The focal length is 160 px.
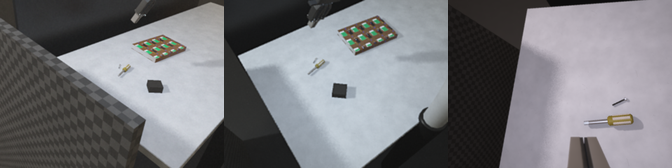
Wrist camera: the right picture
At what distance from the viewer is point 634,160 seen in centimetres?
28.3

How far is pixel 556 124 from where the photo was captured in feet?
1.14

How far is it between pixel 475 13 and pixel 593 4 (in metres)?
1.54

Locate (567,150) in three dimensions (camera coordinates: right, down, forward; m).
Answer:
(0.015, 0.142, 0.330)

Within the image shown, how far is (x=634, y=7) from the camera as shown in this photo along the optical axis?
33.4 cm

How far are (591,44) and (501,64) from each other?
50.1 cm

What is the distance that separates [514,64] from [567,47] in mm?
501

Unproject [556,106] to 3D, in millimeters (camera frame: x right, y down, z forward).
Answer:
(-8, 52, 356)

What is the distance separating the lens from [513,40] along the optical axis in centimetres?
133.2

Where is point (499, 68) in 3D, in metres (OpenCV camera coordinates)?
(-0.268, -0.069, 0.717)

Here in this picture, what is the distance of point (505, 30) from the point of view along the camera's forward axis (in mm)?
1380

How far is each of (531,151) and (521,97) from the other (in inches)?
5.09

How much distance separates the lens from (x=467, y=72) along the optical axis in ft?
1.89

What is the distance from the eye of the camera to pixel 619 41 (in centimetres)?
33.2

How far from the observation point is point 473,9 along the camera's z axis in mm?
1567

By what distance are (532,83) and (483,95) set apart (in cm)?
35.5

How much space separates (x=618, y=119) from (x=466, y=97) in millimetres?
530

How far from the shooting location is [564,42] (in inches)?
14.85
